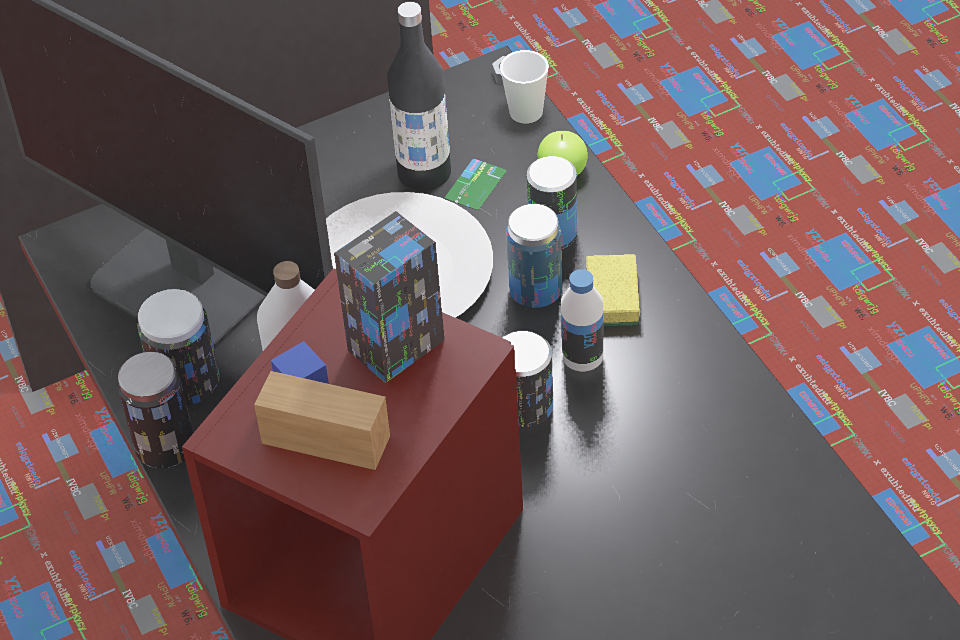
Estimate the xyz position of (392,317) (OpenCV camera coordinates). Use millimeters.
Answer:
(-95, -3, 2394)

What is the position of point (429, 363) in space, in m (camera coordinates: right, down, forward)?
(-0.057, 0.049, 2.474)

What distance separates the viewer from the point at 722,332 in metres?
2.895

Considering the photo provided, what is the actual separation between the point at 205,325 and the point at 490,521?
454 millimetres

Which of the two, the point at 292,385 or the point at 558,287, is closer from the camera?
the point at 292,385

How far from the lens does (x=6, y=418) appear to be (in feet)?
12.171

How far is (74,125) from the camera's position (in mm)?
2888

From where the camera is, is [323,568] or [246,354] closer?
[323,568]

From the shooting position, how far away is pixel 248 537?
2613 millimetres

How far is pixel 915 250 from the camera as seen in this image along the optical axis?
3862 millimetres

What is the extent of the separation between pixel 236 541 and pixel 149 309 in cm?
36.0

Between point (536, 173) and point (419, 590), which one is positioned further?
point (536, 173)

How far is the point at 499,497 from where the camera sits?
103.56 inches

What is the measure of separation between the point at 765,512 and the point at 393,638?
50.9 centimetres

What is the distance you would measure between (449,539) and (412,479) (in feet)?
0.620

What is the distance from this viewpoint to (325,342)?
250.1cm

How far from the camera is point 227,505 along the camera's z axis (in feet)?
8.306
